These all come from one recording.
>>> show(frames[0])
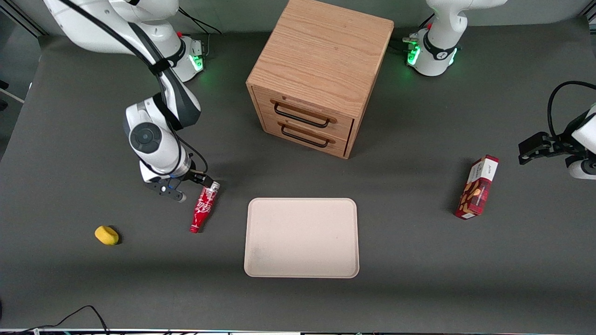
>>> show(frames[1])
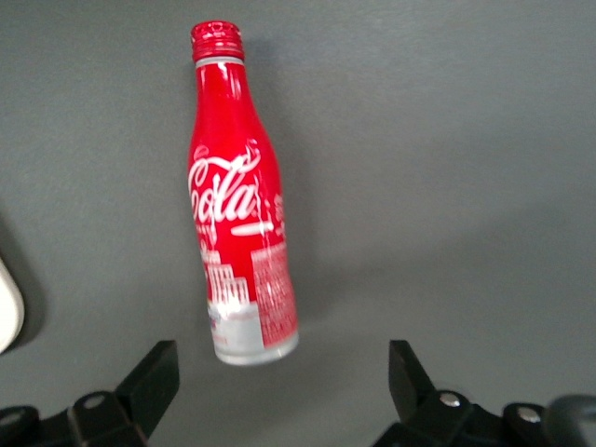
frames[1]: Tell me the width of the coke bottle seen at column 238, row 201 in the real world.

0.049 m

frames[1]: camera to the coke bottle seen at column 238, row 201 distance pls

0.183 m

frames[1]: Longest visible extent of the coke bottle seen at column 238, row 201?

0.182 m

